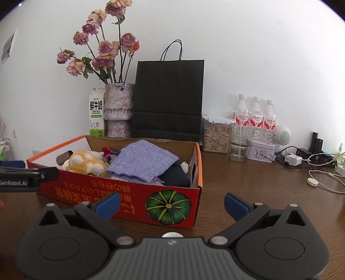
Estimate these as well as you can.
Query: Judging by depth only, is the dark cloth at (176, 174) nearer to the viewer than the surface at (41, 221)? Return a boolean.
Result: false
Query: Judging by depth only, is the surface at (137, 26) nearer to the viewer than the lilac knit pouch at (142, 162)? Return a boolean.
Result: false
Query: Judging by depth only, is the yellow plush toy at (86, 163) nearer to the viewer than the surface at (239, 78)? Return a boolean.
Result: true
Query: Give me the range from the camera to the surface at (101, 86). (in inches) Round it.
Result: Around 27 in.
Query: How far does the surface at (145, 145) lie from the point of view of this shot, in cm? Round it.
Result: It's about 34 cm away.
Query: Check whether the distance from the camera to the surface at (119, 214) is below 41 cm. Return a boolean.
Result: true
